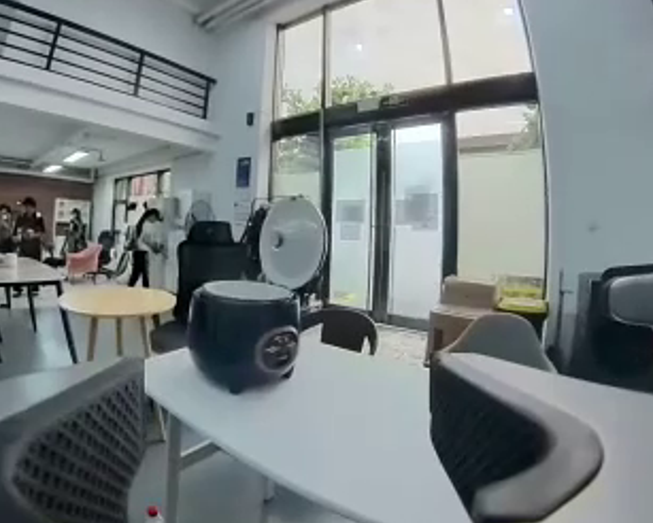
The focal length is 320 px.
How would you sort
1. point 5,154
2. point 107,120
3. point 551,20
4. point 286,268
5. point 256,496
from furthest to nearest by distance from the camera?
point 5,154 > point 107,120 > point 551,20 > point 256,496 > point 286,268

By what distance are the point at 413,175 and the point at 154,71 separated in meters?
4.825

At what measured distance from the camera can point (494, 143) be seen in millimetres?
3567

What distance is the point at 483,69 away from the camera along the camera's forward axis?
347.1 centimetres

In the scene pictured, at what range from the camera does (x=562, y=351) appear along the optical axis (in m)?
2.878

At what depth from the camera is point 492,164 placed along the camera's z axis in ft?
11.860

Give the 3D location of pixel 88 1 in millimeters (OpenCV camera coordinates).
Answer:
(-3881, -4102, 3383)

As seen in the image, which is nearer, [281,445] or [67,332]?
[281,445]

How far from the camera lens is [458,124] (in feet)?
12.374

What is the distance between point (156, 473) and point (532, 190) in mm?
4214

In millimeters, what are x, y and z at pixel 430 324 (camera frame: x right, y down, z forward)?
(1014, 628, 3166)

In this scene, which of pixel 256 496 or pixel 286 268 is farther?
pixel 256 496

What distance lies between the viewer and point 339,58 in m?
4.590

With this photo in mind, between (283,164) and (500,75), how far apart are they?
358.4cm

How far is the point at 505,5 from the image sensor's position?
3.166 meters

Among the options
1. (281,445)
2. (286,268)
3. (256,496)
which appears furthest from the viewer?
(256,496)

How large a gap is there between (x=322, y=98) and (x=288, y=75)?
106.4 cm

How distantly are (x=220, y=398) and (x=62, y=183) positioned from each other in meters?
9.398

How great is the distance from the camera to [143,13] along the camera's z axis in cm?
424.9

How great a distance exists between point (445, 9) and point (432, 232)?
316.4cm

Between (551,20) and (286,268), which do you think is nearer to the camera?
(286,268)

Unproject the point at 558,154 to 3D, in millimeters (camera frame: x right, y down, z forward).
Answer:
(2483, -1035, 2950)

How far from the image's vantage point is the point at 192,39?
5.193m
